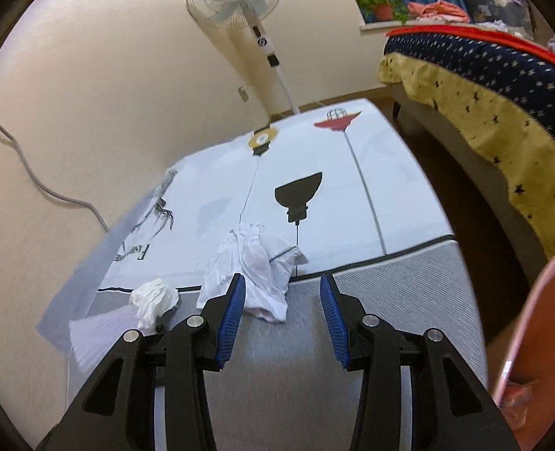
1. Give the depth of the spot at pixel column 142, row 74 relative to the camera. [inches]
roughly 16 inches
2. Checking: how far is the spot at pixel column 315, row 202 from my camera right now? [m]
roughly 0.21 meters
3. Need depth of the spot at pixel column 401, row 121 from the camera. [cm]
roughly 88 centimeters
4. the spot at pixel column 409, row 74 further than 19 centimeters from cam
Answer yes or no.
yes
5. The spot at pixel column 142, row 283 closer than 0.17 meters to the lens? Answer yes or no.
no
